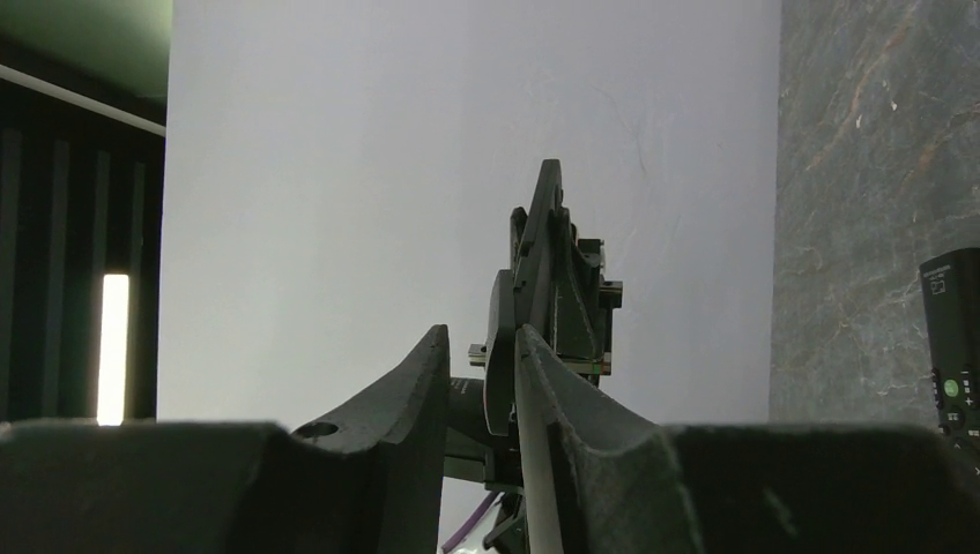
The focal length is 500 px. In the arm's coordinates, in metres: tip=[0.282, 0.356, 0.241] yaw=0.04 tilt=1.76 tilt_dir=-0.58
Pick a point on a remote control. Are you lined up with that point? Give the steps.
Remote control: at (950, 271)
Spot straight below the gripper: right of the picture
Error right in the picture ≈ 0.168 m, after correcting for the viewing angle (in raw pixels, the point is left of the landing spot)
Error up in the picture ≈ 0.011 m
Picture right, in the arm's axes = (cos(yaw), sin(yaw)) = (cos(0.04), sin(0.04)) = (0.999, 0.040)
Picture up, in the arm's axes = (-sin(yaw), cos(yaw)) = (-0.040, 0.999)
Move = error right * picture right + error up * picture up = 0.168 * (0.999, 0.040) + 0.011 * (-0.040, 0.999) = (0.167, 0.018) m
Goal = tip + move = (0.282, 0.356) + (0.167, 0.018) = (0.449, 0.374) m
Length of the move = sqrt(0.167^2 + 0.018^2) = 0.168 m
Lined up (within 0.02 m)? 0.168 >= 0.02, so no
